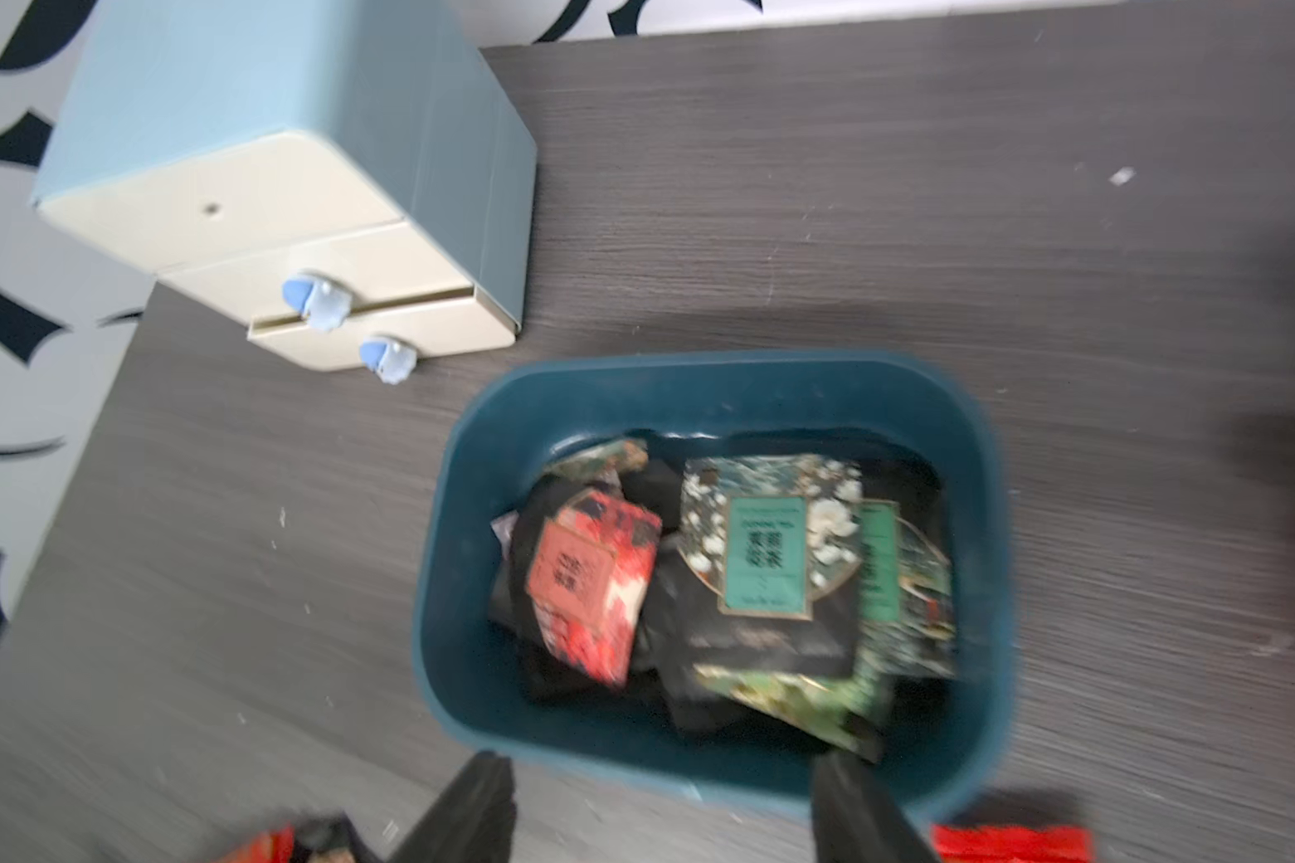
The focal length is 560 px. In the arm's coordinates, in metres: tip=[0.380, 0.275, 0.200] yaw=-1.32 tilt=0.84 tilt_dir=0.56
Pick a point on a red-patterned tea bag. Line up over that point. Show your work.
Red-patterned tea bag: at (599, 538)
Going straight down, the gripper lands at: (791, 708)
Gap right in the picture ≈ -0.084 m
Gap up in the picture ≈ 0.066 m
Picture right, in the arm's axes = (cos(yaw), sin(yaw)) = (cos(-1.32), sin(-1.32)) = (0.248, -0.969)
Picture up, in the arm's axes = (-sin(yaw), cos(yaw)) = (0.969, 0.248)
Move = gap right · picture right + gap up · picture up = -0.084 · (0.248, -0.969) + 0.066 · (0.969, 0.248) = (0.043, 0.098) m
Target = tip + move = (0.380, 0.275) + (0.043, 0.098) = (0.423, 0.373) m
Length of the move = √(0.043² + 0.098²) = 0.107 m
Lined up already (within 0.02 m)? 0.107 ≥ 0.02, so no
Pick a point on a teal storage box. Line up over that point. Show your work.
Teal storage box: at (715, 397)
Going straight down, the gripper lands at: (791, 708)
Gap right in the picture ≈ -0.029 m
Gap up in the picture ≈ 0.129 m
Picture right, in the arm's axes = (cos(yaw), sin(yaw)) = (cos(-1.32), sin(-1.32)) = (0.248, -0.969)
Picture up, in the arm's axes = (-sin(yaw), cos(yaw)) = (0.969, 0.248)
Move = gap right · picture right + gap up · picture up = -0.029 · (0.248, -0.969) + 0.129 · (0.969, 0.248) = (0.118, 0.060) m
Target = tip + move = (0.380, 0.275) + (0.118, 0.060) = (0.498, 0.335) m
Length of the move = √(0.118² + 0.060²) = 0.132 m
Lined up already (within 0.02 m)? 0.132 ≥ 0.02, so no
